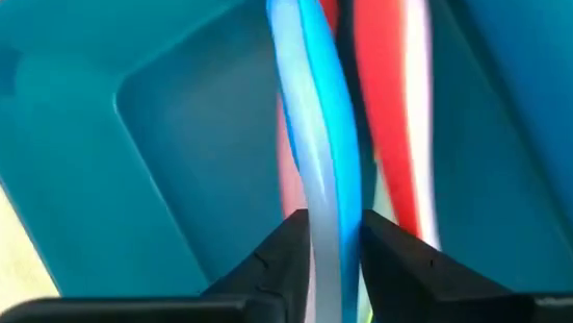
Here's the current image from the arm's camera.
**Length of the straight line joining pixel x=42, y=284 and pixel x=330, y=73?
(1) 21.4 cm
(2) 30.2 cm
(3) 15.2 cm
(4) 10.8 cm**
1

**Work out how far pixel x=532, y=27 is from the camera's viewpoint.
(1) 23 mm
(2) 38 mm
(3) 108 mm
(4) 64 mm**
3

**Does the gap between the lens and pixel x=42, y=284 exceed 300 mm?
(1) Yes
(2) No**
2

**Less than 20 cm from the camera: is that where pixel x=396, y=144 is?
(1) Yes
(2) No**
1

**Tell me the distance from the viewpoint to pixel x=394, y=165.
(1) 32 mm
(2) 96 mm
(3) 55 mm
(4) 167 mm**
2

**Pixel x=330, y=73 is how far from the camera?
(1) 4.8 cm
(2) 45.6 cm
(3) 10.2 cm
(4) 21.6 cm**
3

